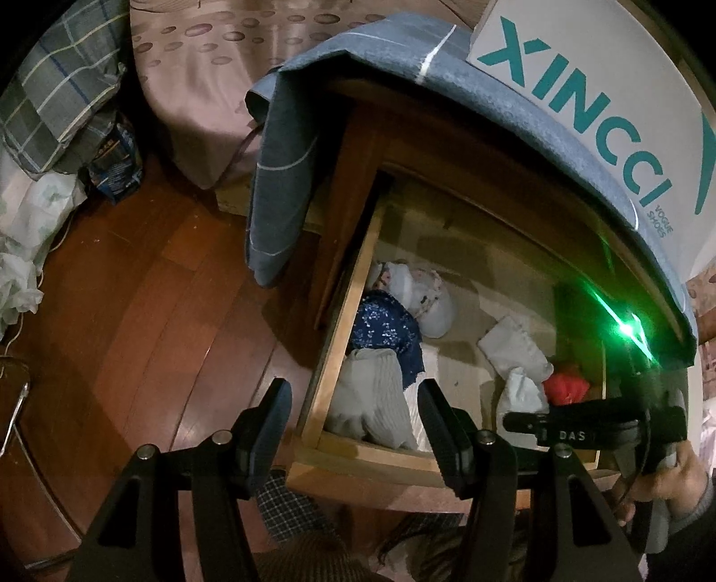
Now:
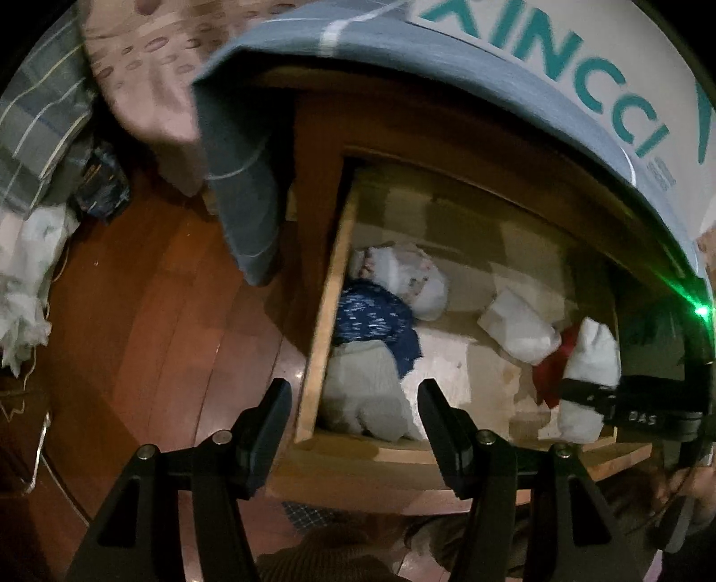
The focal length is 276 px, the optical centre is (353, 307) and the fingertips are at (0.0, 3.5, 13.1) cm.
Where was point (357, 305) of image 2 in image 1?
[372, 314]
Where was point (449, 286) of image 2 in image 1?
[456, 308]
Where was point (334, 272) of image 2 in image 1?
[357, 280]
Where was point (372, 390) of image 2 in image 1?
[378, 396]
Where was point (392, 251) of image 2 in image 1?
[407, 268]
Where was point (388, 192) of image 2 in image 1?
[405, 214]
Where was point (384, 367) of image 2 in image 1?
[391, 376]
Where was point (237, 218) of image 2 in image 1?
[269, 212]
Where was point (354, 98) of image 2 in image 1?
[406, 122]
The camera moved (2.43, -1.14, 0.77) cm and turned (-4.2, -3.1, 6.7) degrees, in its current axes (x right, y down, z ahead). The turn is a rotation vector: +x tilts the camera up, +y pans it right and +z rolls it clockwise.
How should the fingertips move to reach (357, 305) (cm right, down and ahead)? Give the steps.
Match in image 1: (372, 314)
Lens distortion: small
With the camera's turn undone = (372, 314) rotated by (4.2, 3.1, -6.7) degrees = (387, 291)
Parallax in x = 387 − 357 = 30 px
Pixels from centre = 387 − 353 = 34 px
Depth = (focal length × move right − pixels from centre × move ahead) ÷ parallax = (276 × 2.43 − 34 × 0.77) ÷ 30 = (670.68 − 26.18) ÷ 30 = 644.5 ÷ 30 = 21.5 cm
Right of the camera = (x − centre x) × depth ÷ focal length = (357 − 353) × 21.5 ÷ 276 = 0.3 cm
Down from the camera = (y − centre y) × depth ÷ focal length = (305 − 307) × 21.5 ÷ 276 = -0.2 cm
Offset = (right, down, depth) − fingertips = (0.3, -0.2, 21.5) − (0.0, 3.5, 13.1) = (0.3, -3.7, 8.4) cm
Between the fingers? no
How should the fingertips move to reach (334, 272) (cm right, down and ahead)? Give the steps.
Match in image 1: (357, 280)
Lens distortion: small
With the camera's turn undone = (357, 280) rotated by (4.2, 3.1, -6.7) degrees = (368, 258)
Parallax in x = 368 − 334 = 34 px
Pixels from centre = 368 − 353 = 15 px
Depth = (focal length × move right − pixels from centre × move ahead) ÷ parallax = (276 × 2.43 − 15 × 0.77) ÷ 34 = (670.68 − 11.55) ÷ 34 = 659.13 ÷ 34 = 19.4 cm
Right of the camera = (x − centre x) × depth ÷ focal length = (334 − 353) × 19.4 ÷ 276 = -1.3 cm
Down from the camera = (y − centre y) × depth ÷ focal length = (272 − 307) × 19.4 ÷ 276 = -2.5 cm
Offset = (right, down, depth) − fingertips = (-1.3, -2.5, 19.4) − (0.0, 3.5, 13.1) = (-1.3, -6.0, 6.3) cm
Between the fingers? no
